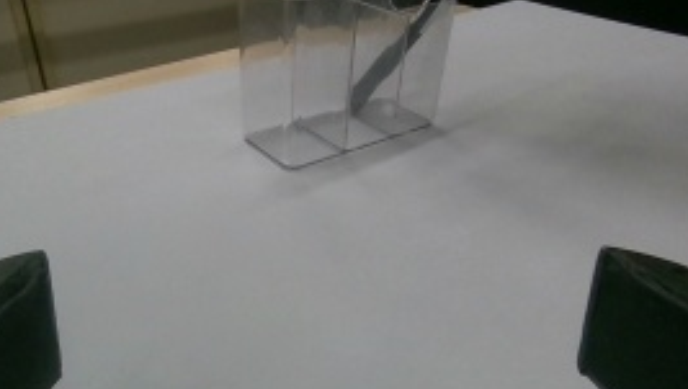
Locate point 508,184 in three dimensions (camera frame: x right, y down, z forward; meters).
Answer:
(0.094, -0.005, 0.345)

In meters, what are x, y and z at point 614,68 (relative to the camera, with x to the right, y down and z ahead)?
(0.228, -0.107, 0.525)

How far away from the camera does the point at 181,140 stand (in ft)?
1.205

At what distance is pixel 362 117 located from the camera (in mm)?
353

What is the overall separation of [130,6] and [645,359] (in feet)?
5.159

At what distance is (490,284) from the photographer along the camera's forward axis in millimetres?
264

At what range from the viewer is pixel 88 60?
56.27 inches

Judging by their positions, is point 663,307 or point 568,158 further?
point 568,158

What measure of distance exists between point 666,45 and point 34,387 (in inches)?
25.17

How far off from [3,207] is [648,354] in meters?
0.308

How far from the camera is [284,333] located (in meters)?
0.226

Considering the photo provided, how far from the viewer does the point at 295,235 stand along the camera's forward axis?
285 millimetres

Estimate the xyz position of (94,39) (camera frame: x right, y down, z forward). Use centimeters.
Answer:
(-65.5, -40.7, 141.6)

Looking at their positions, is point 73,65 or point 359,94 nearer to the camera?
point 359,94

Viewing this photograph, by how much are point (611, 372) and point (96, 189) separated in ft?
0.941

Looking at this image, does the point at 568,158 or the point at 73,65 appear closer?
the point at 568,158

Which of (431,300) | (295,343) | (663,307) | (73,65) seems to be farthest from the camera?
(73,65)

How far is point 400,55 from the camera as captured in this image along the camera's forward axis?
1.144 feet

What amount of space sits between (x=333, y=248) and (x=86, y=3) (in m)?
1.367

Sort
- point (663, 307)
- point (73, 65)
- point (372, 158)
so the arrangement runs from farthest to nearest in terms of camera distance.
point (73, 65) → point (372, 158) → point (663, 307)

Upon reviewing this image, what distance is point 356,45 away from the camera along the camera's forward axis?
0.323 m

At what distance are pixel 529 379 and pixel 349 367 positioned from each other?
2.66 inches

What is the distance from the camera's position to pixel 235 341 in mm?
221
